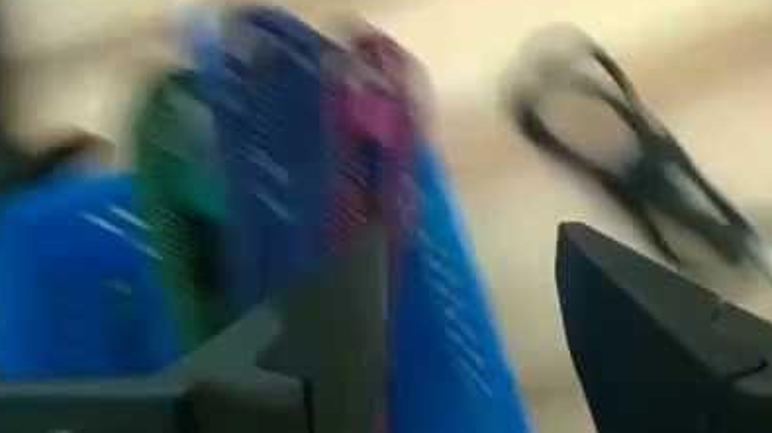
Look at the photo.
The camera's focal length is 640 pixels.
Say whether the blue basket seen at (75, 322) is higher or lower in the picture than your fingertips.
lower
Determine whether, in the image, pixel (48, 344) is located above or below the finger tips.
below
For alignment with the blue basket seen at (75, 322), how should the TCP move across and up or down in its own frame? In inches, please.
left: 4.3 in, down: 2.1 in
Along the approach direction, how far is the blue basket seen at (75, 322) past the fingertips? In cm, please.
approximately 5.5 cm
